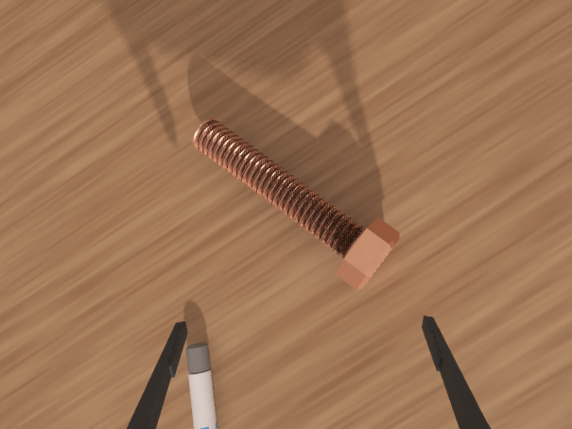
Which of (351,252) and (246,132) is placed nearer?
(351,252)

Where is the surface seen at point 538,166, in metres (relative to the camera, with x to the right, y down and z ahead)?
(0.105, -0.020, 0.170)

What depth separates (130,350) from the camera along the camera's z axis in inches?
7.77

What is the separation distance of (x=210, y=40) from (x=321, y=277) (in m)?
0.129

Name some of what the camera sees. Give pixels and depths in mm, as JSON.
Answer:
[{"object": "bolt", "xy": [300, 203], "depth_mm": 169}]

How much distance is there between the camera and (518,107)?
17.5 cm

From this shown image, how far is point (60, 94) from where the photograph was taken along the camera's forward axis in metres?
0.225

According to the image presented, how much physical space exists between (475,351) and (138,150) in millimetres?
177

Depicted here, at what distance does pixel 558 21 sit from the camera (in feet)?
0.579

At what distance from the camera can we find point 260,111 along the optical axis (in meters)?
0.200

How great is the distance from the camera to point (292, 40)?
0.202 m

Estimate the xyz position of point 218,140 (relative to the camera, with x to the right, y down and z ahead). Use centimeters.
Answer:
(-2.9, -3.2, 18.1)

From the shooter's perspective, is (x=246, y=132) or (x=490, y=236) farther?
(x=246, y=132)

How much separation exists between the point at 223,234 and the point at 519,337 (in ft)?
0.432

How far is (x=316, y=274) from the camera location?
0.603ft

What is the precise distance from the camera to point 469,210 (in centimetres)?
17.4

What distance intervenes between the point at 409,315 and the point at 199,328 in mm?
93
